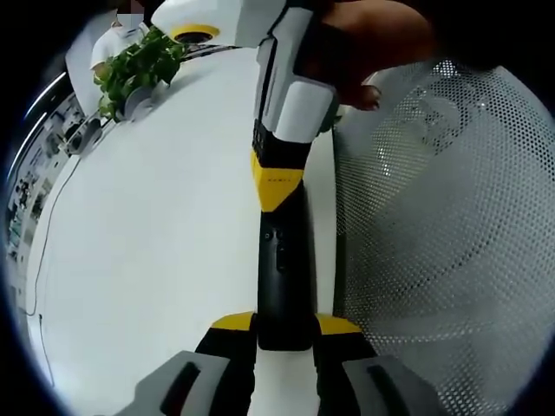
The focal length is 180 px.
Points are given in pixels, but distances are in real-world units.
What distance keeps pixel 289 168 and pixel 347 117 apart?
0.561 feet

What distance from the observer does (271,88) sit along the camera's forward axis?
0.226 feet

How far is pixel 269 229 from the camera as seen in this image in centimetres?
13.2

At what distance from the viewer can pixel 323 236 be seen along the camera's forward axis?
149 millimetres

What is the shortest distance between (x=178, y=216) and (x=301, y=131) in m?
0.147

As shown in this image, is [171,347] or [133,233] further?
[133,233]

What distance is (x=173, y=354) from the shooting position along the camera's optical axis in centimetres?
9.8

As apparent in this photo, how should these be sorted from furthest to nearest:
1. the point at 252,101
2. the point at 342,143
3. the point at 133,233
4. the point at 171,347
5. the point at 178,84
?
the point at 178,84
the point at 252,101
the point at 342,143
the point at 133,233
the point at 171,347

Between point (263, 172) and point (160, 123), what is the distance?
34.1 cm

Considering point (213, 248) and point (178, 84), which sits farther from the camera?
point (178, 84)

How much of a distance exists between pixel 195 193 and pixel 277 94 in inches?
5.73

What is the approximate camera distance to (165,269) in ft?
0.440

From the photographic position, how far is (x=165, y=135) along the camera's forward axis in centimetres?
23.6

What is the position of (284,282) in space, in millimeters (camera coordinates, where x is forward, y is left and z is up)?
(114, 2, -39)

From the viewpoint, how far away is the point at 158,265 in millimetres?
135

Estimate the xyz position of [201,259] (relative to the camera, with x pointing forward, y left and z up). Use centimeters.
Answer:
(13.9, 7.1, -3.1)

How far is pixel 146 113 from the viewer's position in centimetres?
31.0
